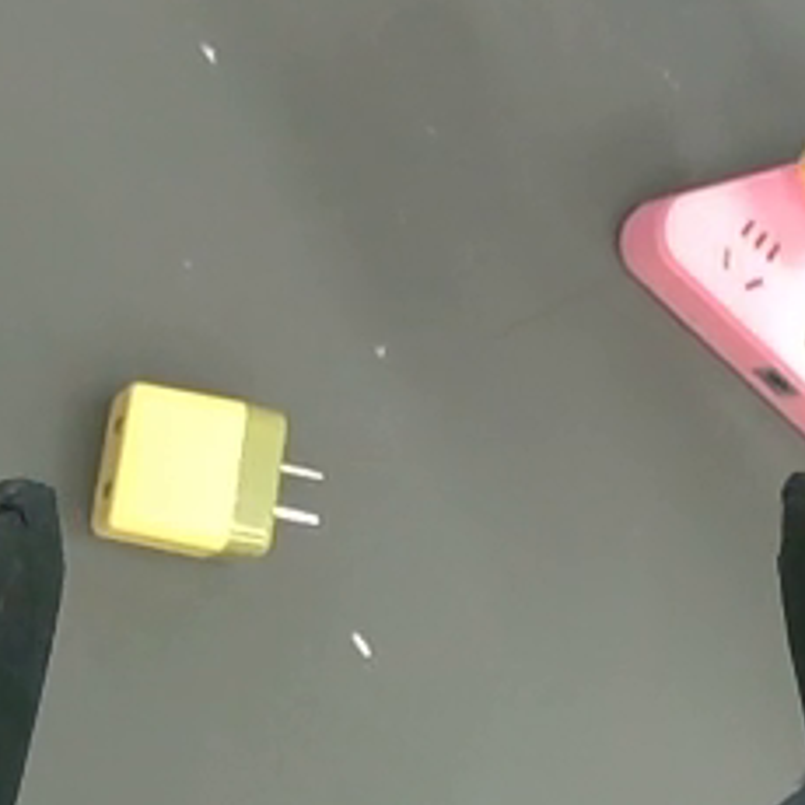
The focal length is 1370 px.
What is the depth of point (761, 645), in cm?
46.7
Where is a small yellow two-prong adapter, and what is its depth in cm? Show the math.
Location: (190, 470)
Edge pixels: (99, 456), (281, 490)
Size in pixels = sqrt((281 - 99)^2 + (490 - 456)^2) = 185 px
Physical size ≈ 4.9 cm
Depth = focal length * physical size / size in pixels = 1370 * 4.9 / 185 = 36.3 cm
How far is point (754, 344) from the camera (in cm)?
46.6
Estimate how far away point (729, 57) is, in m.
0.529
